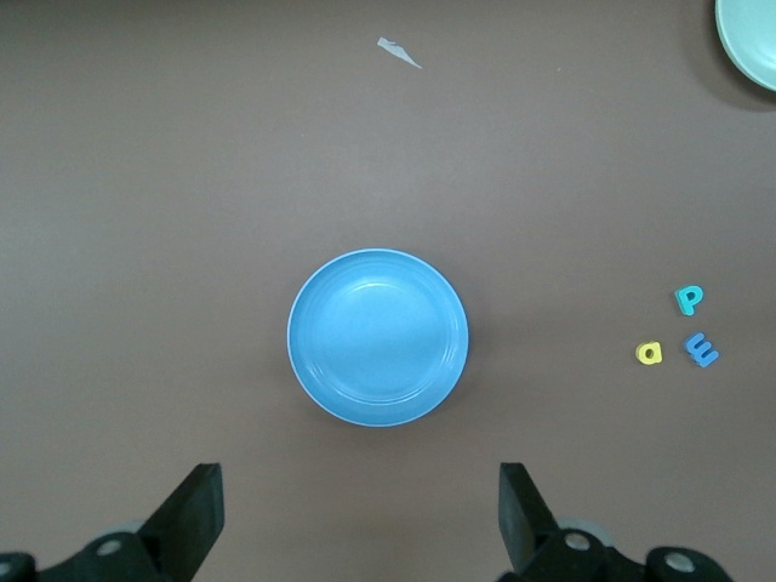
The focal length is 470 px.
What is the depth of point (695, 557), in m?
0.096
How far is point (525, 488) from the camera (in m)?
0.131
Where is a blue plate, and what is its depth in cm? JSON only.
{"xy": [378, 332], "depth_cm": 53.0}
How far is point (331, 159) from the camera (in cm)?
51.7
